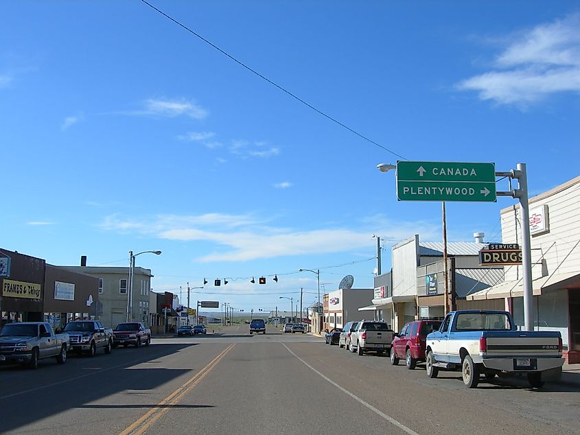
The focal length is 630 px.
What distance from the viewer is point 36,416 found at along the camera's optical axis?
11406 mm

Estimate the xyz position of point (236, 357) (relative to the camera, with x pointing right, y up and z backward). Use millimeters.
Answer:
(-2623, -6844, -30703)

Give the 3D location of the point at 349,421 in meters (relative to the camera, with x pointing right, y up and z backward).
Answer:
(1.02, -3.52, -10.79)

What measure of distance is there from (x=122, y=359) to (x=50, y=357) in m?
4.54

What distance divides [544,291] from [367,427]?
1355cm

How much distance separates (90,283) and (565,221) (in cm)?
4087

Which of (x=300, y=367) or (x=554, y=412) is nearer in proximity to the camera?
(x=554, y=412)

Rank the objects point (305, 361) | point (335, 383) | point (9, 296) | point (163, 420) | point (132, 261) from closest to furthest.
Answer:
point (163, 420)
point (335, 383)
point (305, 361)
point (9, 296)
point (132, 261)

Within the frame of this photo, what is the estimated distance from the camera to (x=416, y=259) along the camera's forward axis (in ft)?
145

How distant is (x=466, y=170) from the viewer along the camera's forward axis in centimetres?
2044

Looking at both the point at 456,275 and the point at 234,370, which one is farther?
the point at 456,275

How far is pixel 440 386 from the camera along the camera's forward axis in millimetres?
16578

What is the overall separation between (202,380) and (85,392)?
3860mm

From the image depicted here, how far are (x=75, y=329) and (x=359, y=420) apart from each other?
80.7 feet

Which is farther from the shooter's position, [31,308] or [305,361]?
[31,308]

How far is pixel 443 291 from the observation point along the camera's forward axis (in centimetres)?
3694

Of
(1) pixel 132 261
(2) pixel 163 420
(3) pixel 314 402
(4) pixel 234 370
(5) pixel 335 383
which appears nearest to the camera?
(2) pixel 163 420

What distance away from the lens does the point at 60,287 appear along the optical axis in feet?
146

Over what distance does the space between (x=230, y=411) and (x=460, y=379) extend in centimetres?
925

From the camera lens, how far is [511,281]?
27.7 metres

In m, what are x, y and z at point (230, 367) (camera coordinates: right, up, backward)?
(-2.24, -5.69, -23.77)

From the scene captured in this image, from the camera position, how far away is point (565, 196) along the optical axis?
23.2 metres

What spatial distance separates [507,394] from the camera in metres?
14.7
